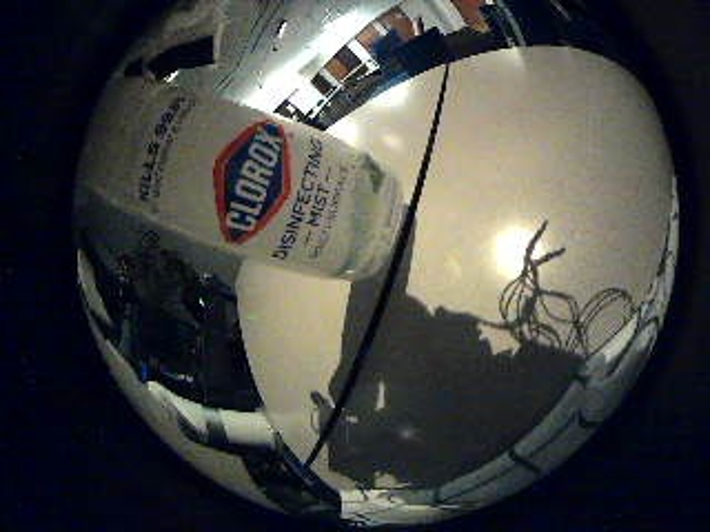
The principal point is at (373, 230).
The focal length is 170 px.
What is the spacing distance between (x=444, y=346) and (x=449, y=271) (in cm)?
5.6

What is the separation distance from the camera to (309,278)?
8.84 inches

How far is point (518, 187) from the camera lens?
10.9cm

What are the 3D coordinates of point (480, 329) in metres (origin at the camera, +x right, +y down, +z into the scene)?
(0.068, 0.069, 0.087)

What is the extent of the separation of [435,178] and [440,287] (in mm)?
112

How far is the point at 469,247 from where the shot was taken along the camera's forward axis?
0.119m

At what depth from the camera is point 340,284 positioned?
181 mm

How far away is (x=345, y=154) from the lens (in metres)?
0.113

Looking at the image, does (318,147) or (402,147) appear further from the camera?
(402,147)

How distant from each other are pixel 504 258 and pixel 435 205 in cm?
7.9

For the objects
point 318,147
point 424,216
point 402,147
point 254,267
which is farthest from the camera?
point 254,267

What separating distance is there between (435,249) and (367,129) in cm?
34.4

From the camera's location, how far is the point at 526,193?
103 millimetres

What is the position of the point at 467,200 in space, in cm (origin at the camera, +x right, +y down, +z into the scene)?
(8.0, -2.2, 13.7)

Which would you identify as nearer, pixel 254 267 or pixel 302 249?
pixel 302 249

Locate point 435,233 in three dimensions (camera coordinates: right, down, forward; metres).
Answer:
(0.052, 0.008, 0.142)

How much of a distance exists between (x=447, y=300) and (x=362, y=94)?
4.731 metres

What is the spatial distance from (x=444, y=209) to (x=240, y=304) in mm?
627

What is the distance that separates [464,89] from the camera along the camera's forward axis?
21.2 cm

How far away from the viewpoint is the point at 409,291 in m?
0.134

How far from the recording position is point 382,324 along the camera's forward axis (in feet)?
0.438

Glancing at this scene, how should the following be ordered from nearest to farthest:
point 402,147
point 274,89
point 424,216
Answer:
point 424,216 → point 402,147 → point 274,89

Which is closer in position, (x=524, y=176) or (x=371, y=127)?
(x=524, y=176)
